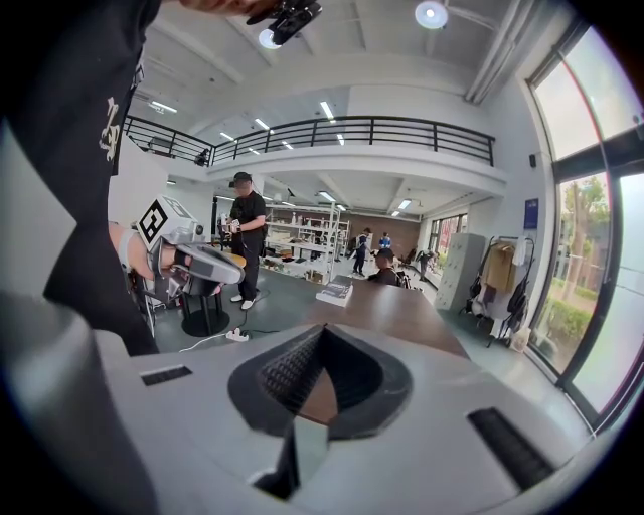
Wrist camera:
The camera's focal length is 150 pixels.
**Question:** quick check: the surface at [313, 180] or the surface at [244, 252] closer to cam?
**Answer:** the surface at [244, 252]

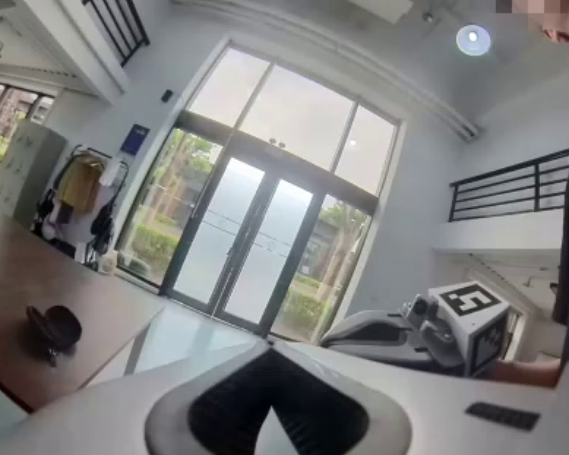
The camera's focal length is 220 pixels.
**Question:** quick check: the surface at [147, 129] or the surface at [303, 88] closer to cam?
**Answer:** the surface at [147, 129]

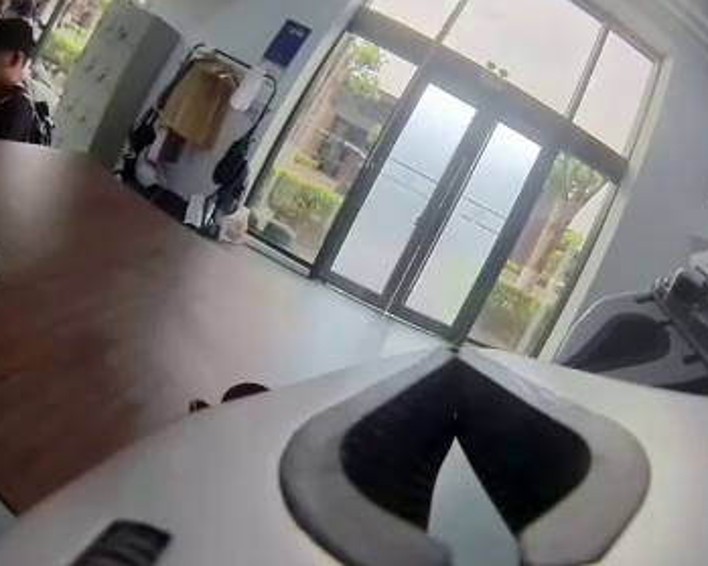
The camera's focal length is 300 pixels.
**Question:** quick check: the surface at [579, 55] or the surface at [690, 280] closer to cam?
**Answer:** the surface at [690, 280]

